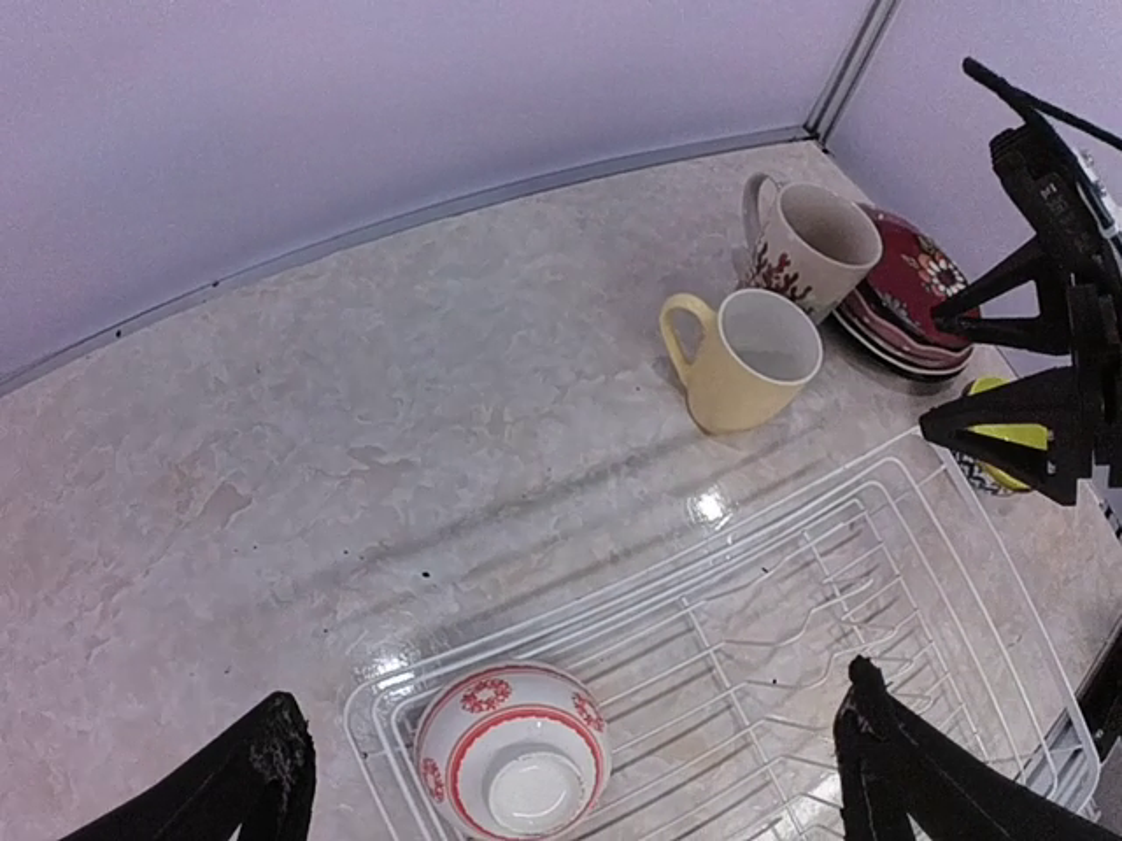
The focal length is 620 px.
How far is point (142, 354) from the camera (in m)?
0.441
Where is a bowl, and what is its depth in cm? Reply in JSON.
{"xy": [512, 757], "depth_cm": 26.6}
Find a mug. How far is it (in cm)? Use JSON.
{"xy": [758, 316], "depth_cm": 43.2}
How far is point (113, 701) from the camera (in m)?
0.314
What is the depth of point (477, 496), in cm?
43.0
